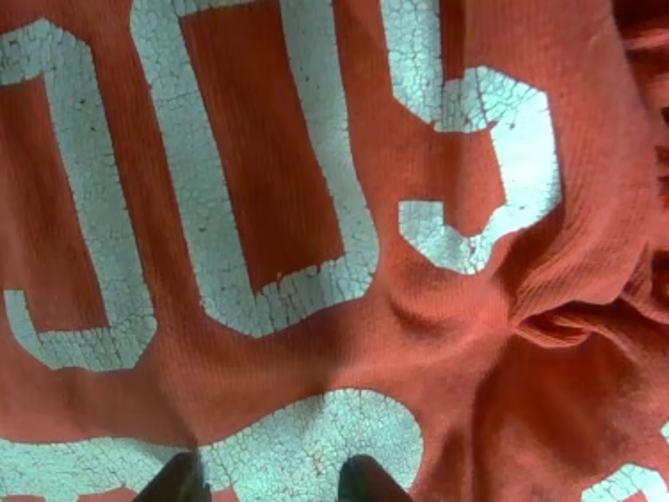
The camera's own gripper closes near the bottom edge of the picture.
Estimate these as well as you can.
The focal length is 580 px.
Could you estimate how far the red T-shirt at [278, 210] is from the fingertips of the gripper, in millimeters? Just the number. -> 45
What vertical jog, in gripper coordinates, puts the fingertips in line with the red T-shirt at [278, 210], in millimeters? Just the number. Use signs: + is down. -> -45
